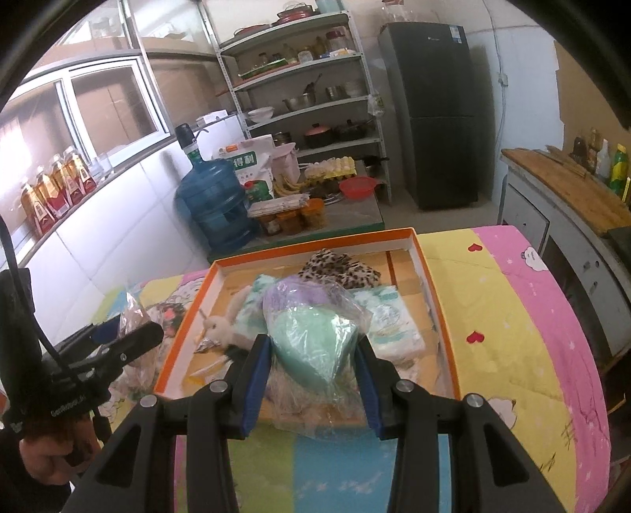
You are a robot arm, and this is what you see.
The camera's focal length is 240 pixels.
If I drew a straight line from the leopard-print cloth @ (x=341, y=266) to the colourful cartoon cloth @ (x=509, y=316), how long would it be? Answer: My estimate is 0.21 m.
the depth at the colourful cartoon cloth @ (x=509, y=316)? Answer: I'd estimate 0.19 m.
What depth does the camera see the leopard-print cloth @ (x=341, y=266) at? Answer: Close to 0.29 m.
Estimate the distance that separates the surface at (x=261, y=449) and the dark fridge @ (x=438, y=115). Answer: Around 1.86 m.
